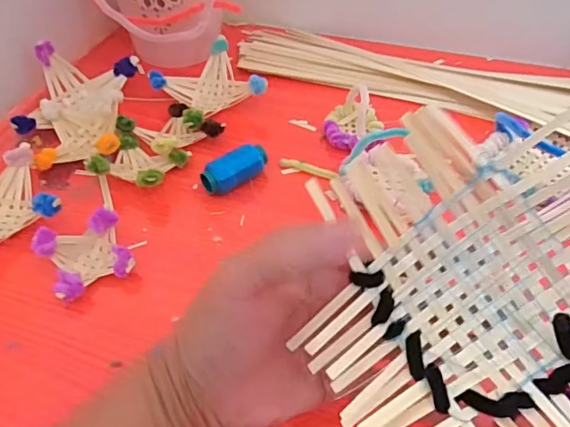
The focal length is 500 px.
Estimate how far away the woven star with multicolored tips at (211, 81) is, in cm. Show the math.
Endpoints: (147, 75), (267, 86)
Actual span ≈ 11.2 cm
Span in pixels = √((267 − 147)² + (86 − 75)²) = 121 px
Distance from the camera = focal length × actual span ÷ span in pixels = 500 × 11.2 ÷ 121 = 46.3 cm
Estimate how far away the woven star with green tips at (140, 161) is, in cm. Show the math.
Endpoints: (107, 134), (182, 167)
Actual span ≈ 6.7 cm
Span in pixels = √((182 − 107)² + (167 − 134)²) = 82 px
Distance from the camera = focal length × actual span ÷ span in pixels = 500 × 6.7 ÷ 82 = 40.9 cm
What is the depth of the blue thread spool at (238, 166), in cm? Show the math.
Endpoints: (202, 185), (265, 152)
Actual span ≈ 5.7 cm
Span in pixels = √((265 − 202)² + (185 − 152)²) = 71 px
Distance from the camera = focal length × actual span ÷ span in pixels = 500 × 5.7 ÷ 71 = 40.1 cm
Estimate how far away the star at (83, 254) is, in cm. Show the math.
Endpoints: (33, 252), (117, 214)
Actual span ≈ 6.3 cm
Span in pixels = √((117 − 33)² + (252 − 214)²) = 92 px
Distance from the camera = focal length × actual span ÷ span in pixels = 500 × 6.3 ÷ 92 = 34.2 cm
